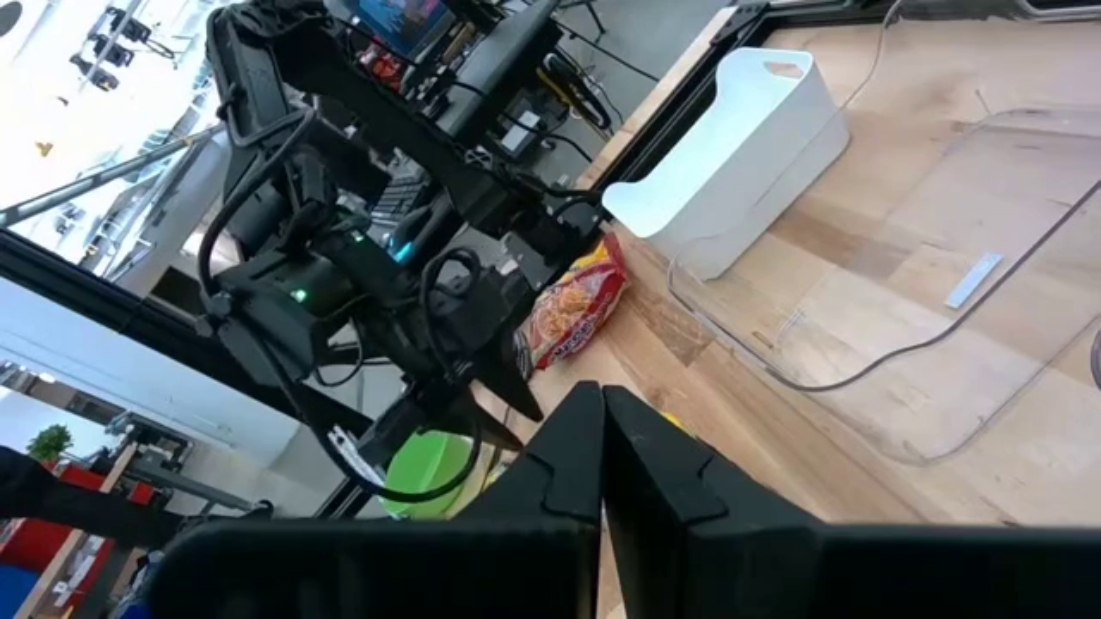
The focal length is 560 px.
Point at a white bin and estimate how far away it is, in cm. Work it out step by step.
Position in the image: (766, 138)
Edges: (656, 247), (816, 67)
Size in pixels = √((816 − 656)² + (247 − 67)²) = 241 px
Real size ≈ 18.0 cm
Distance from the camera = focal length × real size / size in pixels = 560 × 18.0 / 241 = 41.8 cm
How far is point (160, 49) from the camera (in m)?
3.761
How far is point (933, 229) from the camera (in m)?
0.367
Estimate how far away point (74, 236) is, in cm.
382.3
